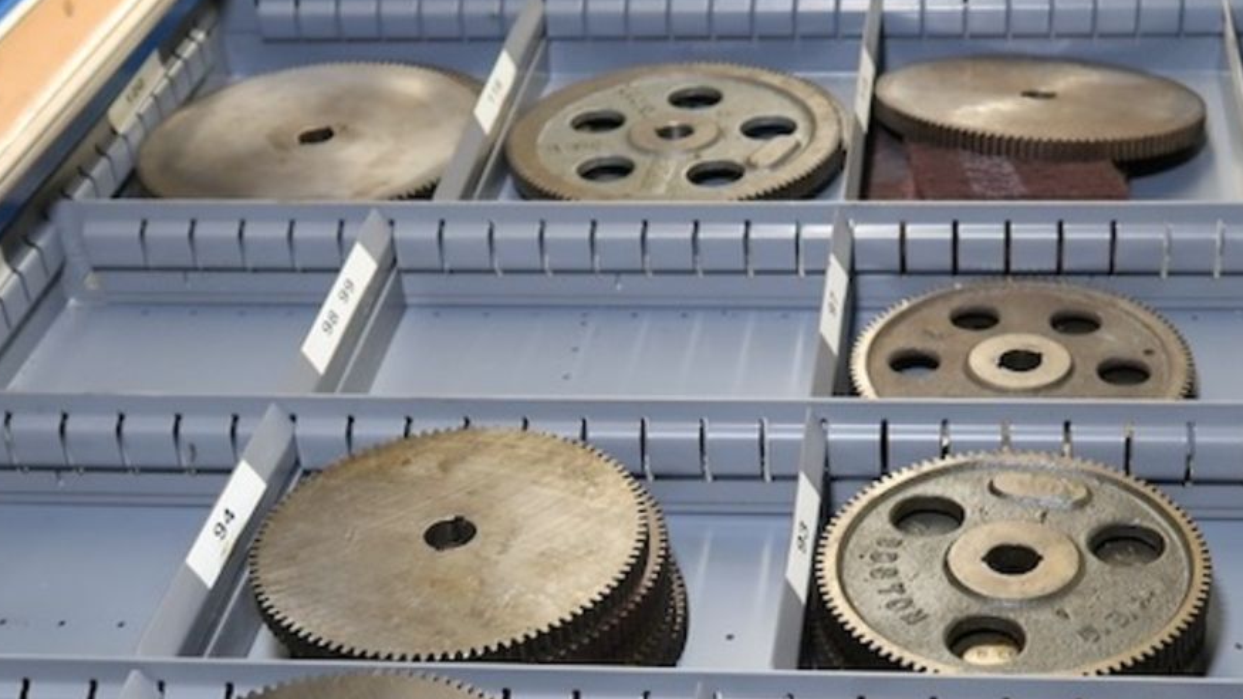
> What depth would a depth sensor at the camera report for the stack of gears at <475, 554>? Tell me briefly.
Maybe 0.858 m.
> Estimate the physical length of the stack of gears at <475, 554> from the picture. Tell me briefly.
I'd say 0.141 m.
